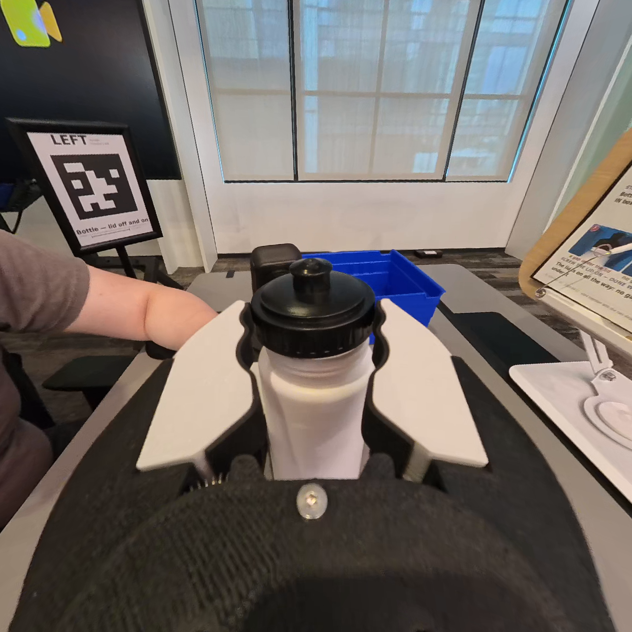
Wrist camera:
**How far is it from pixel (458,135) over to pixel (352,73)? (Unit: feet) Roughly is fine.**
4

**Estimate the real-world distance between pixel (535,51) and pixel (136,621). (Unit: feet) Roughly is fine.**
13

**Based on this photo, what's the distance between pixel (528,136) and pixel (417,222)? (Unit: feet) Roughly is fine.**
4

